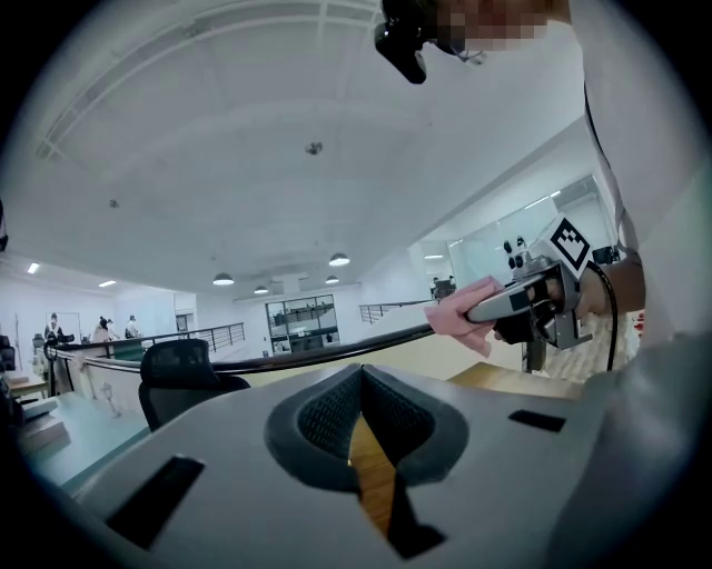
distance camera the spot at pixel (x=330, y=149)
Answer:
Approximately 2.22 m.
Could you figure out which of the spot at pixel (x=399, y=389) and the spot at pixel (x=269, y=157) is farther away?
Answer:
the spot at pixel (x=269, y=157)
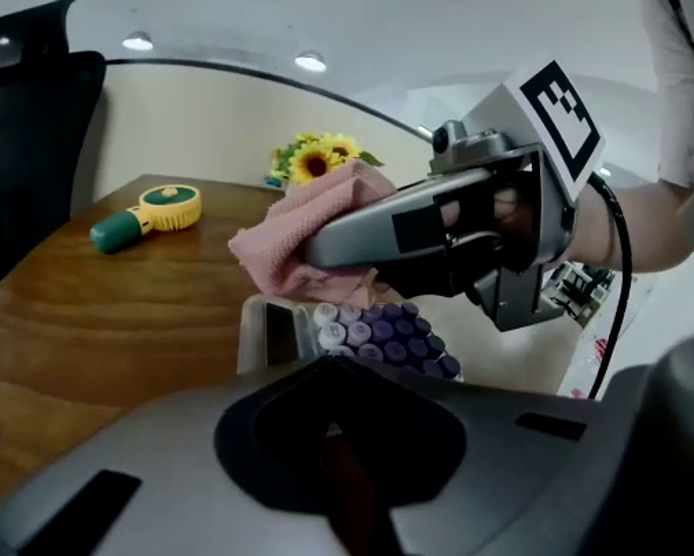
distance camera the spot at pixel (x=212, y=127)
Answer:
Approximately 0.34 m.
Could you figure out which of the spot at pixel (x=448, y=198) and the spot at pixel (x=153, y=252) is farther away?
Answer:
the spot at pixel (x=153, y=252)
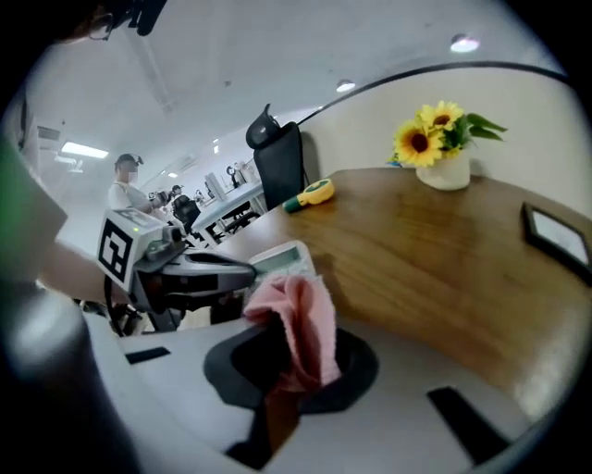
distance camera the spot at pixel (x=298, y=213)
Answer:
Approximately 0.37 m.
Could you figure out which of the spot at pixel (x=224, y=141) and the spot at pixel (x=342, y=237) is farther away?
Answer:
the spot at pixel (x=224, y=141)
